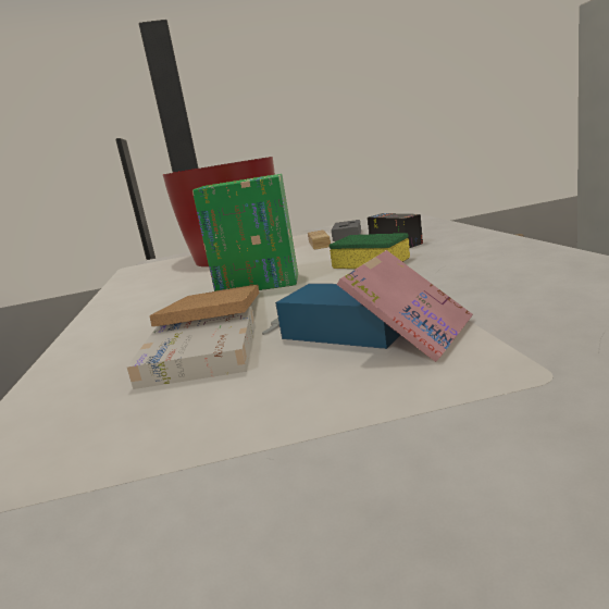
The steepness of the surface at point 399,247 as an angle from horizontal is 89°.
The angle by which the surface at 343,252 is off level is 89°.
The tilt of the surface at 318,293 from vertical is 90°.
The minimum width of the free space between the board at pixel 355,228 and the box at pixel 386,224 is 61 millimeters.
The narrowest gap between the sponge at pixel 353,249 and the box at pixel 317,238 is 104 millimeters.
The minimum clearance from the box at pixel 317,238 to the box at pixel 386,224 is 65 millimeters.
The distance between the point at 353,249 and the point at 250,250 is 130 millimeters.
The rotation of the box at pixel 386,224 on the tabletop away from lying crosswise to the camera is 57°.
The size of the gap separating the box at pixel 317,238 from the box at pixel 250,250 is 145 millimeters.
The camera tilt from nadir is 73°.
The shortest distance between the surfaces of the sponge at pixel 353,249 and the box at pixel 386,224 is 48 millimeters.
